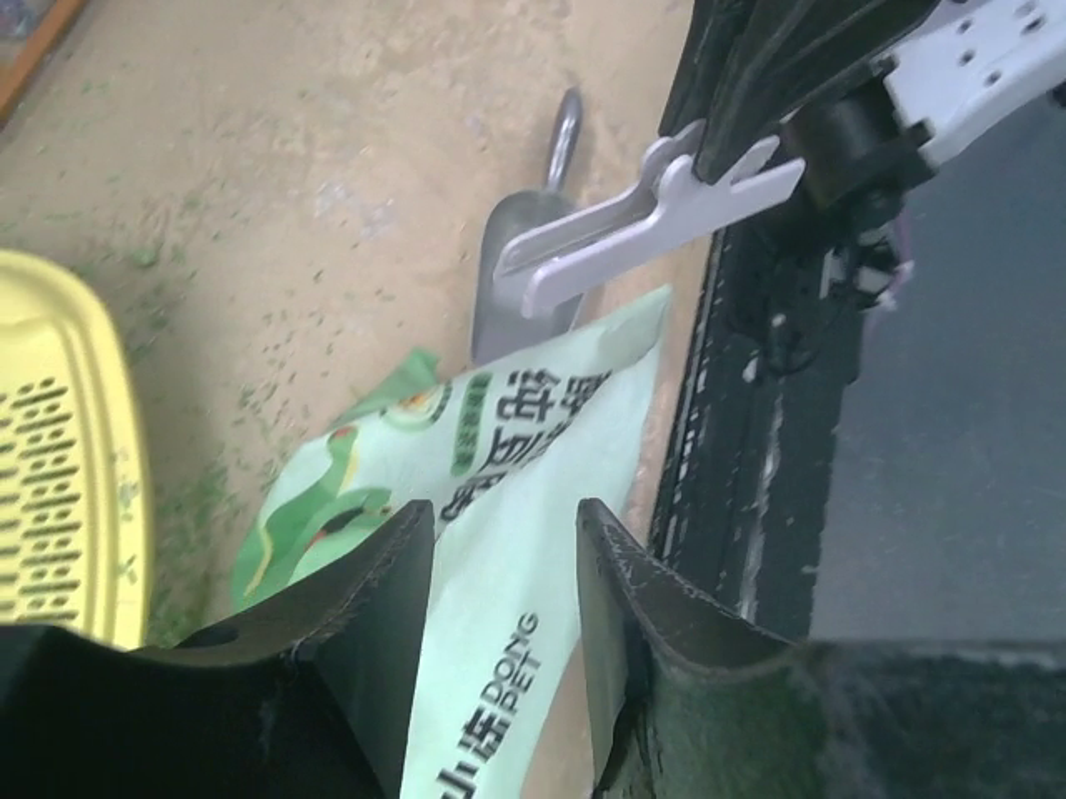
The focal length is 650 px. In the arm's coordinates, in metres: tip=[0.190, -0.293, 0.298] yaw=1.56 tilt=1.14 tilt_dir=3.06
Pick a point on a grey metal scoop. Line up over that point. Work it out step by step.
Grey metal scoop: pixel (502, 332)
Where the gripper would land: (475, 548)
Error right in the picture ≈ 0.025 m
Error up in the picture ≈ 0.157 m
Picture right, in the arm's axes = (cos(yaw), sin(yaw)) = (cos(1.56), sin(1.56)) = (0.011, 1.000)
Picture up, in the arm's axes = (-sin(yaw), cos(yaw)) = (-1.000, 0.011)
Move = error right × picture right + error up × picture up = 0.025 × (0.011, 1.000) + 0.157 × (-1.000, 0.011) = (-0.157, 0.027) m
Goal = tip + move = (0.190, -0.293) + (-0.157, 0.027) = (0.033, -0.266) m
Distance to move = √((-0.157)² + 0.027²) = 0.159 m
Lined up before moving (within 0.02 m)? 0.159 ≥ 0.02, so no
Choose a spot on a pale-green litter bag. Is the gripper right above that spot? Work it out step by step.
Pale-green litter bag: pixel (505, 445)
Where the gripper would land: (475, 548)
Error right in the picture ≈ 0.016 m
Error up in the picture ≈ 0.051 m
Picture right, in the arm's axes = (cos(yaw), sin(yaw)) = (cos(1.56), sin(1.56)) = (0.011, 1.000)
Picture up, in the arm's axes = (-sin(yaw), cos(yaw)) = (-1.000, 0.011)
Move = error right × picture right + error up × picture up = 0.016 × (0.011, 1.000) + 0.051 × (-1.000, 0.011) = (-0.051, 0.017) m
Goal = tip + move = (0.190, -0.293) + (-0.051, 0.017) = (0.139, -0.276) m
Distance to move = √((-0.051)² + 0.017²) = 0.054 m
Lined up (within 0.02 m)? 0.054 ≥ 0.02, so no
